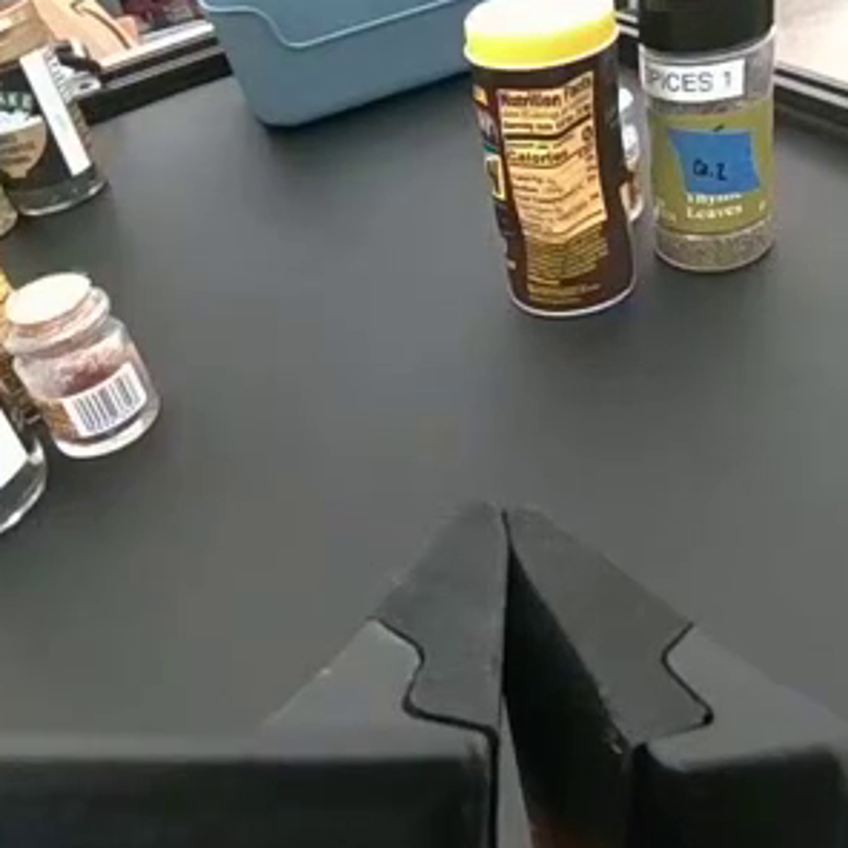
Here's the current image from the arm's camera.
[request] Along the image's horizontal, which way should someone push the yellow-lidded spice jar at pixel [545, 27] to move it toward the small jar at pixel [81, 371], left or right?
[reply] left
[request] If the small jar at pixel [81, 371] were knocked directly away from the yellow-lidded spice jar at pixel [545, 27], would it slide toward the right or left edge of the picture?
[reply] left
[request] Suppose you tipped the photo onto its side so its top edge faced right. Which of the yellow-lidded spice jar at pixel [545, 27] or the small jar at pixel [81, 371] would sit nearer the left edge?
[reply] the small jar
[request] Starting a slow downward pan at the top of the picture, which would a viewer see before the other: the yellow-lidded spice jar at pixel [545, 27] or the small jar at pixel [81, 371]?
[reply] the yellow-lidded spice jar
